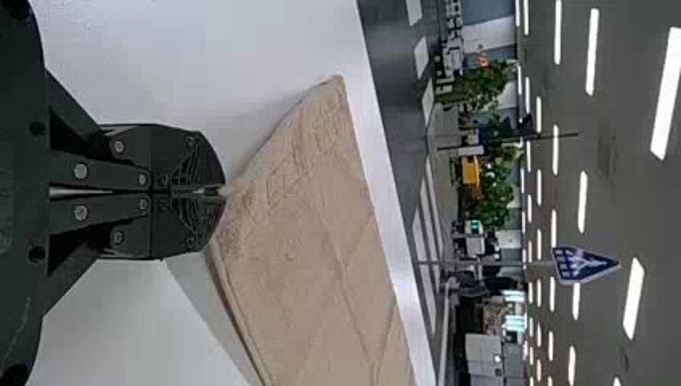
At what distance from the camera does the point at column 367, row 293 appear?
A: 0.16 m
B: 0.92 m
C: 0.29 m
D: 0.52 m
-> D
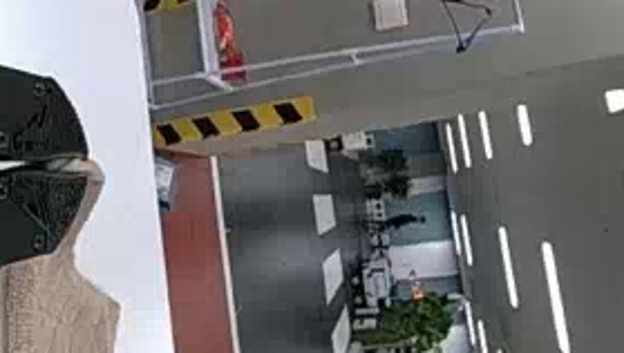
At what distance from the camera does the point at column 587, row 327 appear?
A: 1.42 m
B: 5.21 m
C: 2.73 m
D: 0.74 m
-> B
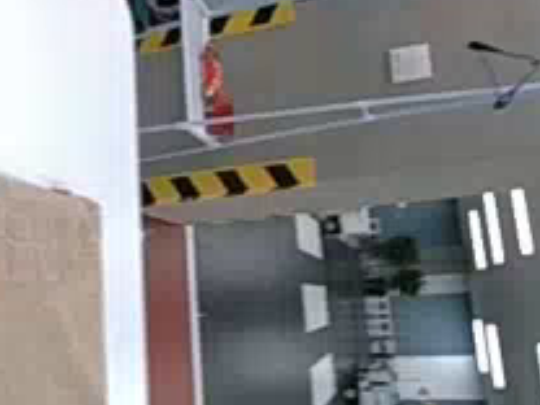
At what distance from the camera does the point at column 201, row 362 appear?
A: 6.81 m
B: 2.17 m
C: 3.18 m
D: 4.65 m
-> C
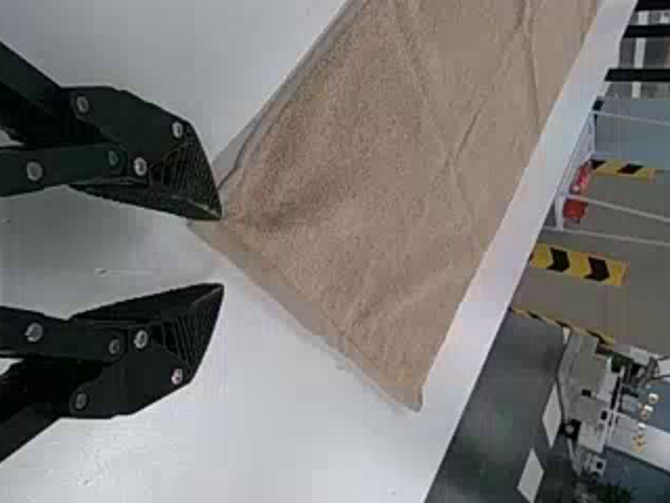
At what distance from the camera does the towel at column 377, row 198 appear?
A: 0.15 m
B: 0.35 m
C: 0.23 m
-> B
